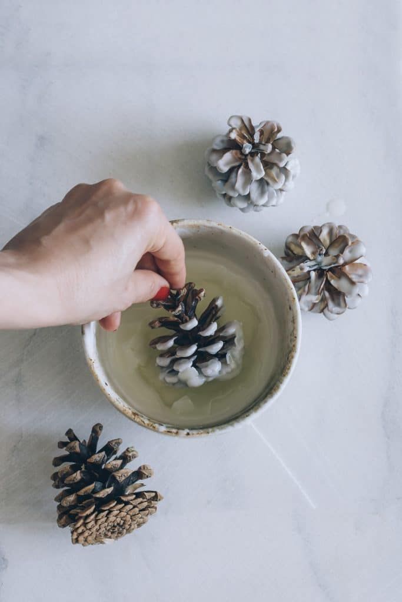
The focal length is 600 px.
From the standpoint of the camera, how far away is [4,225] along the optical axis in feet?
1.86

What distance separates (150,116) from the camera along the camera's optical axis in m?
0.58

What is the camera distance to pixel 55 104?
0.58 metres

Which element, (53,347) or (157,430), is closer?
(157,430)

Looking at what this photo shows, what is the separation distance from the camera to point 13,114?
0.58 metres

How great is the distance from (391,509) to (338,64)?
436mm

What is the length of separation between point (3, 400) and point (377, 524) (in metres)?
0.37

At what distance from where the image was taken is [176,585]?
0.54 meters

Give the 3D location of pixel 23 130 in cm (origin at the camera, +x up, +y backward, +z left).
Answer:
(16, -58, 17)

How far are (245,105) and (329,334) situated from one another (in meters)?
0.24

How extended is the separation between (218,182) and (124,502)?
0.29m

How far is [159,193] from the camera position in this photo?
0.57 m

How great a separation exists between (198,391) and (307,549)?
0.19m

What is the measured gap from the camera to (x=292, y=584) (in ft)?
1.80

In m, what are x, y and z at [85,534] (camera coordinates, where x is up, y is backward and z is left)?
(-0.19, -0.50, 0.10)

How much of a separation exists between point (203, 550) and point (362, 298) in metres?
0.27

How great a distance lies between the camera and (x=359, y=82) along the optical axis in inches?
23.6

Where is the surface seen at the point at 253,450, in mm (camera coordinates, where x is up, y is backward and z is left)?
(-137, -551, -48)

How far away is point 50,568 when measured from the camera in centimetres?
54

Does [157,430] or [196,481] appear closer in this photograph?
[157,430]
